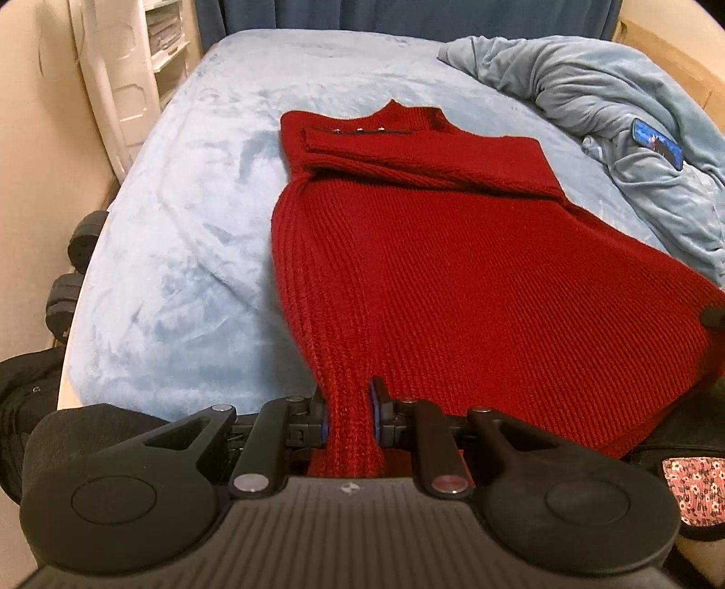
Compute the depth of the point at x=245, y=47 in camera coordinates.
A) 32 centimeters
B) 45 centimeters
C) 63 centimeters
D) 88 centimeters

D

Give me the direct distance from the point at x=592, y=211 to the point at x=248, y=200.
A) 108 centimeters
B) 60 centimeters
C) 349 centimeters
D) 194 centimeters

B

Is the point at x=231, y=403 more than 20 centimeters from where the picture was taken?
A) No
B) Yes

B

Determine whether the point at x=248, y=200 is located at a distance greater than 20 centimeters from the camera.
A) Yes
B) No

A

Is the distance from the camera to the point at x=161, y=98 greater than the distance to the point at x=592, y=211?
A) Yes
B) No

A

